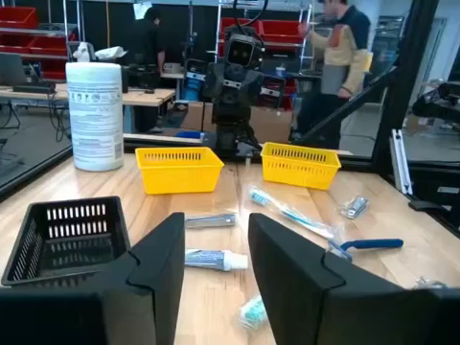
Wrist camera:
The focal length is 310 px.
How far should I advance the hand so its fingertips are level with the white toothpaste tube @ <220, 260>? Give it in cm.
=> 21.2 cm
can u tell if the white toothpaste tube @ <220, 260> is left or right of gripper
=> Right
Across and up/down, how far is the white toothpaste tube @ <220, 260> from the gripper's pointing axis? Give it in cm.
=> Right: 2.5 cm, down: 16.2 cm
